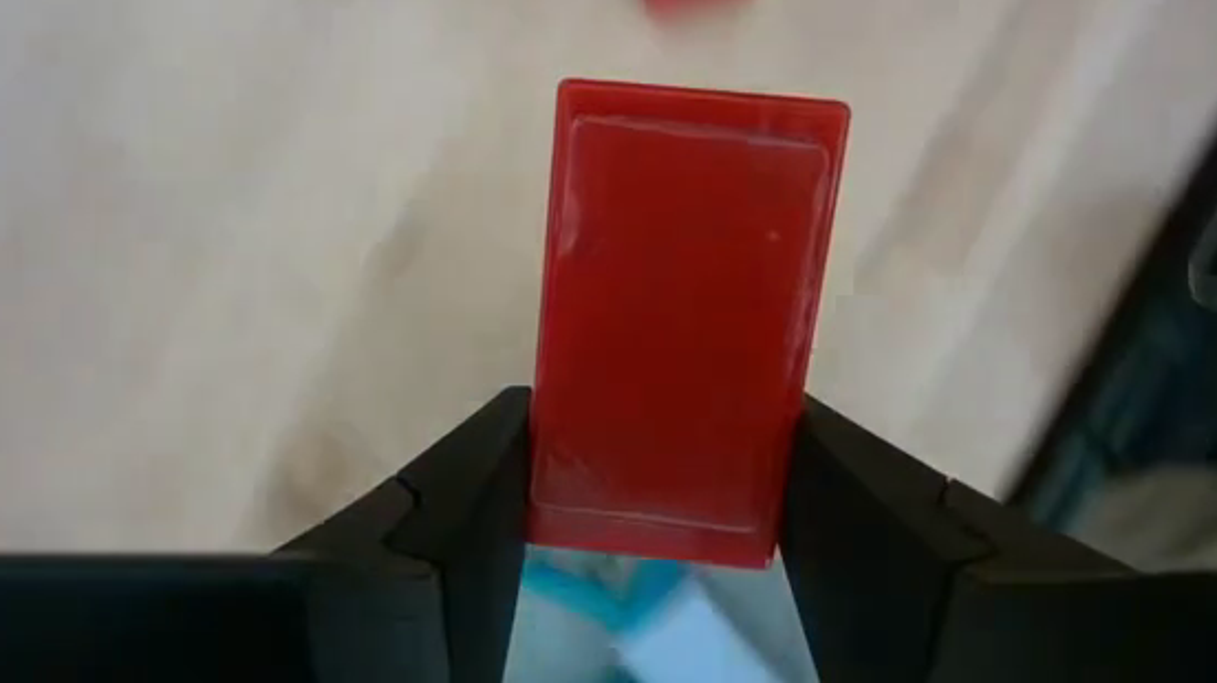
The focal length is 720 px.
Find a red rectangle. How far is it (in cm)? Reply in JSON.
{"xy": [695, 172], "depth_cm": 8.1}
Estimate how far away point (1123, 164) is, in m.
0.255
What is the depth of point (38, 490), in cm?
22.0
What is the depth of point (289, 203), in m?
0.220
